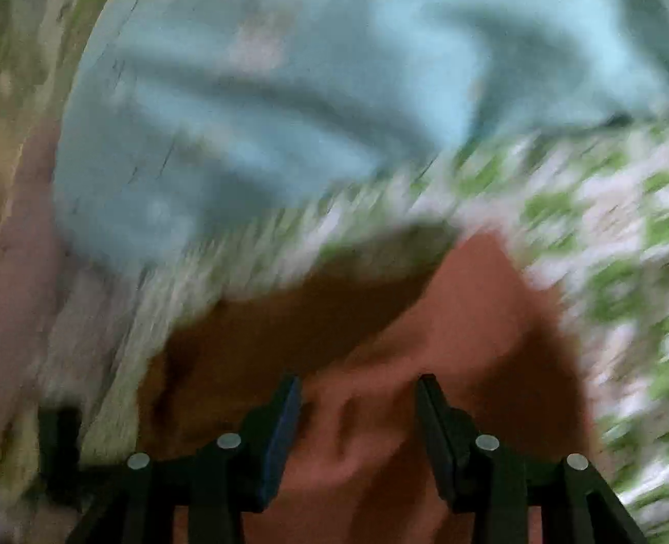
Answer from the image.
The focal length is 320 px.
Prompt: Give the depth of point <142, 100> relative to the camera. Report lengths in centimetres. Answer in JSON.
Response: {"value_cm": 23.6}

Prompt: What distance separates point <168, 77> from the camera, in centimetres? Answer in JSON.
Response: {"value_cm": 21.4}

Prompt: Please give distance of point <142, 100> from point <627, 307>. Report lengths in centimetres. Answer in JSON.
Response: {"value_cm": 41.3}

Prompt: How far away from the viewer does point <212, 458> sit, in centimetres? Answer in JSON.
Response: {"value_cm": 6.6}

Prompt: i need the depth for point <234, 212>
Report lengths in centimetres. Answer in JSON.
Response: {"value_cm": 34.8}

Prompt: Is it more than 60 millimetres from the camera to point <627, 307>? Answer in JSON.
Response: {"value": true}

